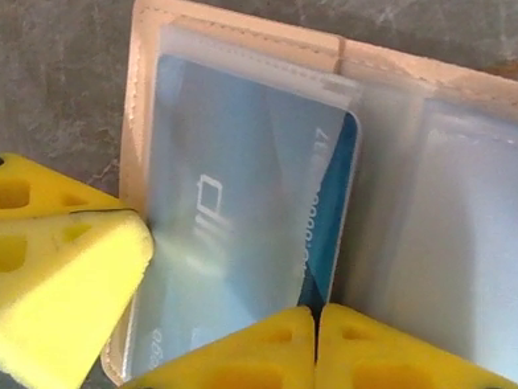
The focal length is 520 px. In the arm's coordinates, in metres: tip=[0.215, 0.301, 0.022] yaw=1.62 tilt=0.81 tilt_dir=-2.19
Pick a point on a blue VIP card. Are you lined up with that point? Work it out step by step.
Blue VIP card: pixel (253, 159)
Spot straight below the gripper: (339, 324)
Offset right in the picture: about -0.018 m
Offset up in the picture: about 0.031 m
Picture right, in the arm's axes = (cos(yaw), sin(yaw)) = (cos(1.62), sin(1.62)) = (-0.049, 0.999)
Picture up, in the arm's axes = (-sin(yaw), cos(yaw)) = (-0.999, -0.049)
Move = offset right * picture right + offset up * picture up = -0.018 * (-0.049, 0.999) + 0.031 * (-0.999, -0.049) = (-0.030, -0.020) m
Target = tip + move = (0.215, 0.301) + (-0.030, -0.020) = (0.185, 0.281) m
Distance to move = sqrt((-0.030)^2 + (-0.020)^2) = 0.036 m
Lined up (within 0.02 m)? 0.036 >= 0.02, so no
